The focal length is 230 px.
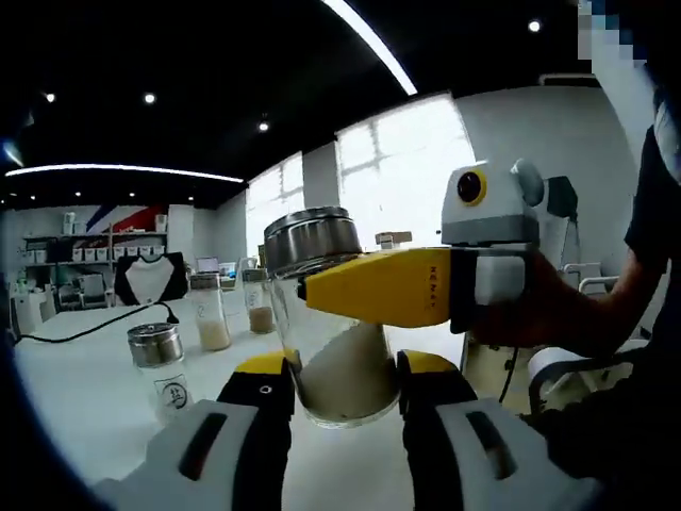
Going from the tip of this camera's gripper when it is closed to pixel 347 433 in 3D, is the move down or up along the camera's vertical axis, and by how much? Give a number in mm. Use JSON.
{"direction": "down", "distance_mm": 79}

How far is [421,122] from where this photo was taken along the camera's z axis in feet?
7.277

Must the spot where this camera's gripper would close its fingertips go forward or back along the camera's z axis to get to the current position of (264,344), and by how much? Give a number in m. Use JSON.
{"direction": "forward", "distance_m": 0.204}

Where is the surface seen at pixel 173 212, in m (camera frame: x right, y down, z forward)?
(-3.932, -0.947, 3.875)

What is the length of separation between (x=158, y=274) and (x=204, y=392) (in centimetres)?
111.4

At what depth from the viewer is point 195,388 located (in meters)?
0.170

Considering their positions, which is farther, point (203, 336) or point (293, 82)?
point (293, 82)

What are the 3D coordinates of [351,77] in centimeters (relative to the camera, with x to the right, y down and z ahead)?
(4.5, -208.4, 203.3)

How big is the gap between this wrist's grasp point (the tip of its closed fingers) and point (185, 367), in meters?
0.254

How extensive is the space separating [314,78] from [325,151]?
113.0 centimetres

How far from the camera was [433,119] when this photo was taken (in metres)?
2.129

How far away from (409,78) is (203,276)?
235.1cm

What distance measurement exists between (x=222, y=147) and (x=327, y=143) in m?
1.841

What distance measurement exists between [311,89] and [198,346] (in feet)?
9.550

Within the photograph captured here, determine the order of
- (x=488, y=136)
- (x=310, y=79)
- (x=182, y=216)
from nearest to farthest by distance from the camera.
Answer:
1. (x=488, y=136)
2. (x=310, y=79)
3. (x=182, y=216)

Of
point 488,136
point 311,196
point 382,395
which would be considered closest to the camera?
point 382,395

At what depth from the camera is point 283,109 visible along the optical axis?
2.499 meters

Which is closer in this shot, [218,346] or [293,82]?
[218,346]

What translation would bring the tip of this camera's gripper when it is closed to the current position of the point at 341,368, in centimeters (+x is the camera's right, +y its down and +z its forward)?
(0.0, -0.6, -4.6)

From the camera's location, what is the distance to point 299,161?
3322mm

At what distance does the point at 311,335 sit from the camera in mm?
81

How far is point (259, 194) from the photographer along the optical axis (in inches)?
155.71

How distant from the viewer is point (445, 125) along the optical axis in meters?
2.062

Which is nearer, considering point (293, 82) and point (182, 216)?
point (293, 82)

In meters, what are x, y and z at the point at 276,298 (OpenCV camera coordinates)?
(-0.029, 0.018, 0.087)

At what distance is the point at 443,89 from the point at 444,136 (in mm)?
667

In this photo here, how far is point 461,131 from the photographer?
1.961 meters
